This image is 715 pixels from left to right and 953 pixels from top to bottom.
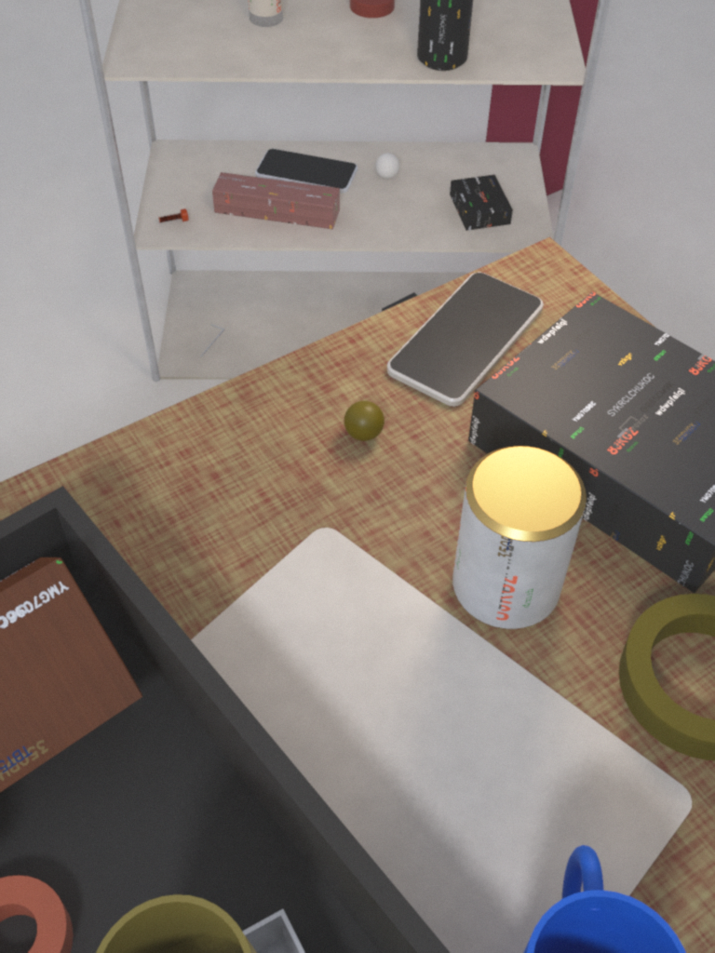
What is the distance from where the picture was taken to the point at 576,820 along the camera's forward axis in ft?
2.149

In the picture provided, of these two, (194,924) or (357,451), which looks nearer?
(194,924)

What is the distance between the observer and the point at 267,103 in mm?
2370

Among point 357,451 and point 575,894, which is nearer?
point 575,894

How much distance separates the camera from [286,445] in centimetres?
83.6

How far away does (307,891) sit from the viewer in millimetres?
625

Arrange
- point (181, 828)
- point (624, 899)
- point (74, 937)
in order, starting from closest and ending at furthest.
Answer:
point (624, 899) < point (74, 937) < point (181, 828)

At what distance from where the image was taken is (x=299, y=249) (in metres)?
1.640

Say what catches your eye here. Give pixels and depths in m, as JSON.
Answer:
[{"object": "mug", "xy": [599, 917], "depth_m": 0.540}, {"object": "ball", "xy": [364, 421], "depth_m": 0.817}]

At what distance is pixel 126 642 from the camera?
2.376ft

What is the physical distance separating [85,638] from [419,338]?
394 mm

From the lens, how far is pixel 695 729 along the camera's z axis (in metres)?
0.667

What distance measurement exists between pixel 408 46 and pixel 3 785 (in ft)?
3.837

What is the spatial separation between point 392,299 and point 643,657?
1.359 m

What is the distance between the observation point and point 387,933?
0.567m

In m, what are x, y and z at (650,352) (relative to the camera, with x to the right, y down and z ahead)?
(0.219, -0.093, 0.821)

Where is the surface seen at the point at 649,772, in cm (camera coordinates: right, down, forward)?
(17.9, 18.2, 67.4)

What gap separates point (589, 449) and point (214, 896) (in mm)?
379
